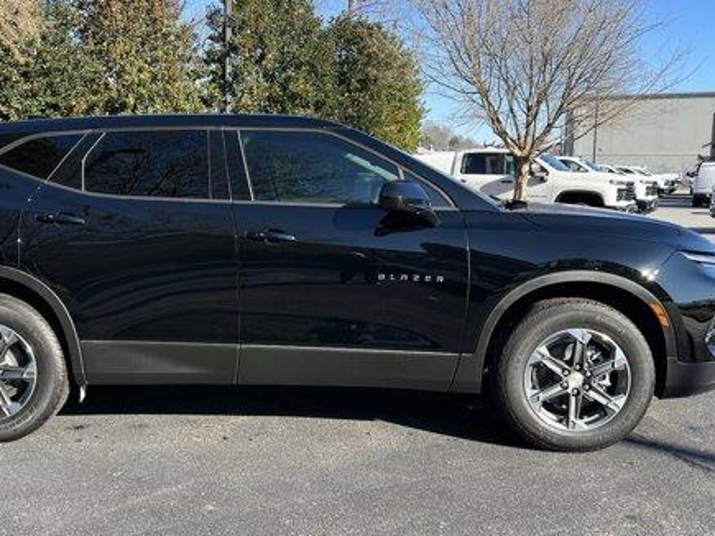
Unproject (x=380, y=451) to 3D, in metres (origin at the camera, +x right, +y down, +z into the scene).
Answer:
(0.12, 0.96, 4.10)

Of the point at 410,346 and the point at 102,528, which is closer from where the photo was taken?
the point at 102,528

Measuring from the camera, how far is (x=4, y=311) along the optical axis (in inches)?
156

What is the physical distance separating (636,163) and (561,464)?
73.2 meters

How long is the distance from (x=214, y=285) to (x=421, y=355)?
1.14 m

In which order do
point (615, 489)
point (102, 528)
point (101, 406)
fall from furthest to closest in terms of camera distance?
1. point (101, 406)
2. point (615, 489)
3. point (102, 528)

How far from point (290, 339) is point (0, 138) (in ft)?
6.43

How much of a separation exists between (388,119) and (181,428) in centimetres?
1615

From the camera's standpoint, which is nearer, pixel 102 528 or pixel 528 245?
pixel 102 528

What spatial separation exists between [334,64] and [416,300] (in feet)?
49.8

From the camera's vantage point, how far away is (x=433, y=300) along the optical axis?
401 centimetres

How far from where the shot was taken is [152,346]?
4029mm

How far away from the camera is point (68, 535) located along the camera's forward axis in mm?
3115

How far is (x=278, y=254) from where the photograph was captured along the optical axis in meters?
3.97

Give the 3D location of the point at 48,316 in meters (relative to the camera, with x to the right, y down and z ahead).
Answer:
(-1.68, 0.26, 4.11)

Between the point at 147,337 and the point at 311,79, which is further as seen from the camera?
the point at 311,79

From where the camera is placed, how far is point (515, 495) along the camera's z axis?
143 inches

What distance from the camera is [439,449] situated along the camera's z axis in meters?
4.14

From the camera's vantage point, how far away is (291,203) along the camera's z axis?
13.3ft

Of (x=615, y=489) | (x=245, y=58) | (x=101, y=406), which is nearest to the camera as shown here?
(x=615, y=489)

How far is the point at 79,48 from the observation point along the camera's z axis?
1369 centimetres

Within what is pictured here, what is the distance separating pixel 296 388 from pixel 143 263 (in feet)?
5.19

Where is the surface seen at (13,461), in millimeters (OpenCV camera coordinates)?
(-1738, 978, 3819)
